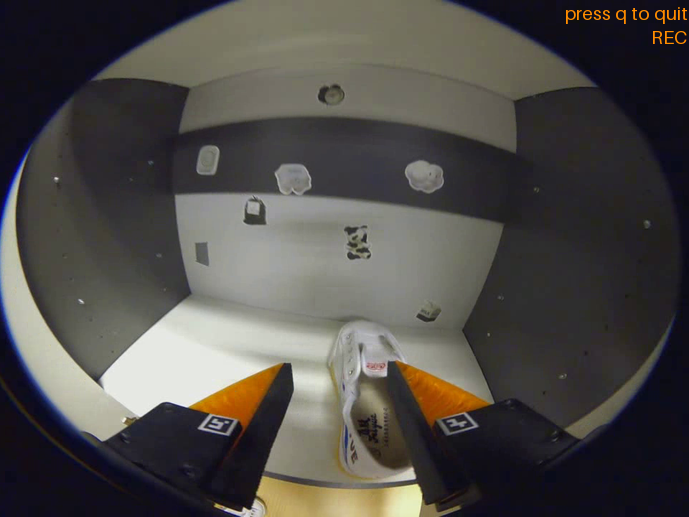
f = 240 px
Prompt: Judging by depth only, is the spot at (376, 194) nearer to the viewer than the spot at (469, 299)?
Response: yes

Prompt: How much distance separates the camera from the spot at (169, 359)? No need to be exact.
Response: 8 inches

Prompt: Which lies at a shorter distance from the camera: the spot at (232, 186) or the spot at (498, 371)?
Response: the spot at (498, 371)

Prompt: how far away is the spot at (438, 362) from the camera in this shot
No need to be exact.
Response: 10 inches

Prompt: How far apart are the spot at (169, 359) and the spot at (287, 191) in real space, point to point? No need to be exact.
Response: 12 inches

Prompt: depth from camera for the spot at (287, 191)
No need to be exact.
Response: 11 inches

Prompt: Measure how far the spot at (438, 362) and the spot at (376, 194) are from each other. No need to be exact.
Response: 10 inches

